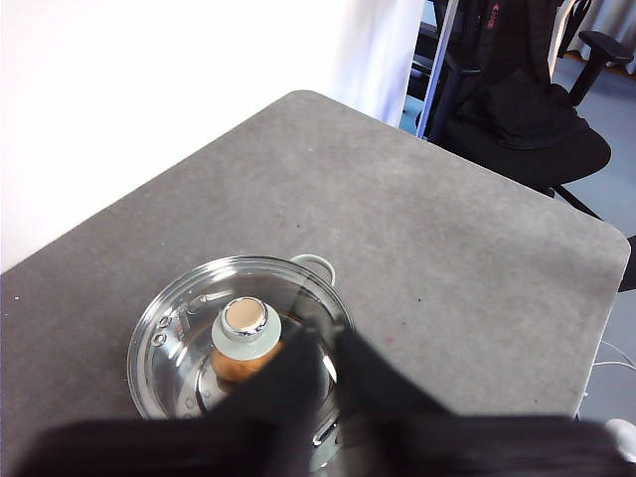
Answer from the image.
distance from camera to the spot at (273, 440)? Report lengths in cm. Leave out the unit.
7
Determine the distance from the spot at (456, 112) to the spot at (162, 43). Report lengths in cm. Leave out the unit.
113
the spot at (273, 224) further than 130 centimeters from cam
(yes/no)
No.
Does the spot at (290, 116) lie farther from the camera than the spot at (456, 112)? (yes/no)
No.
Would you say the spot at (554, 290) or the spot at (205, 129) is farther from the camera?
spot at (205, 129)
I need the actual distance from the spot at (205, 129) to the spot at (273, 224), not the on-screen one. Report lengths in cm. Leave out the unit.
27
What distance separates the spot at (162, 43) from the camera? Report lengths in cm. Leave out the unit.
72
I need the actual distance from the spot at (273, 440) to the spot at (554, 290), not the on-screen one. Report lengths in cm. Leave out the unit.
76
